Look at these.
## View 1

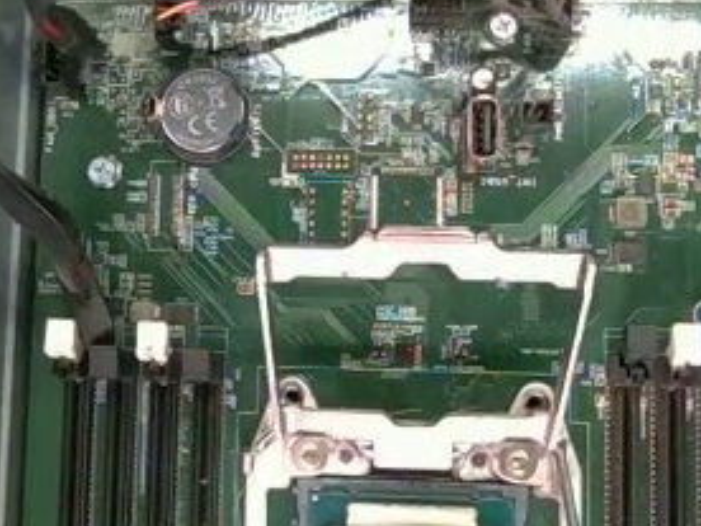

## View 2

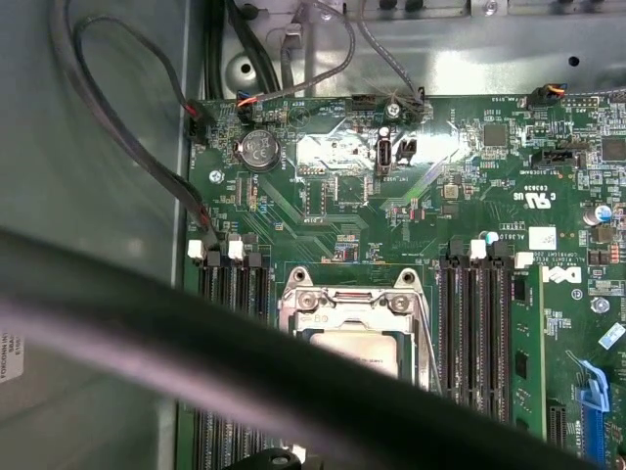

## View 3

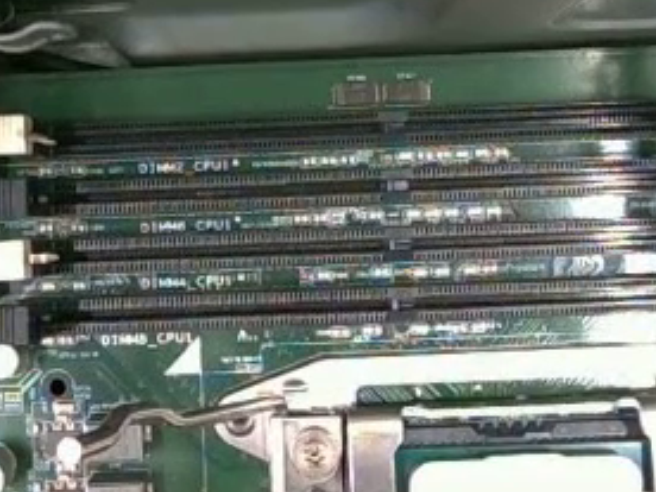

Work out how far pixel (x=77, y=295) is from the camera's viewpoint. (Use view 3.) 16.3 centimetres
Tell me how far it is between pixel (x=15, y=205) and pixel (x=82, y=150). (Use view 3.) 2.1 centimetres
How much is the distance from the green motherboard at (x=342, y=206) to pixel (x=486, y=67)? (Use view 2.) 11.5 centimetres
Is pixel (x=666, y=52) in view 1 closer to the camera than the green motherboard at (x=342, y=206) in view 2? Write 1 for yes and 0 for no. 0
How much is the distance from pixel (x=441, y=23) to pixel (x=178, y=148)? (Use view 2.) 16.5 centimetres
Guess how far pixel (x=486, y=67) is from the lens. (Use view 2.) 21.6 centimetres
